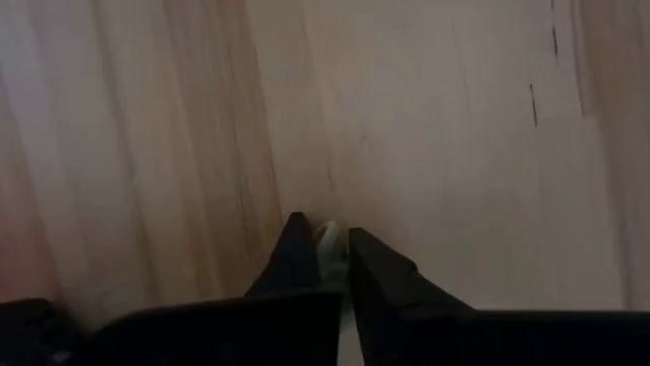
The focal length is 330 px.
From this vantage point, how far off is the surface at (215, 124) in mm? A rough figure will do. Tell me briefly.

Close to 103 mm.

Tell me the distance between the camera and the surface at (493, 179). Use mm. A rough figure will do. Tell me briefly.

Somewhere near 104 mm.

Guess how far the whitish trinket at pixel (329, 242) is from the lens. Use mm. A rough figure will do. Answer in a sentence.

It's 103 mm away.

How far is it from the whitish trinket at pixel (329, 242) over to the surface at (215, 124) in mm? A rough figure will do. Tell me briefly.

Best guess: 51 mm.

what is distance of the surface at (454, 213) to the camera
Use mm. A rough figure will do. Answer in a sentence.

The surface at (454, 213) sits about 105 mm away.

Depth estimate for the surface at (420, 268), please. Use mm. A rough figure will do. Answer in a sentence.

It's roughly 106 mm from the lens.

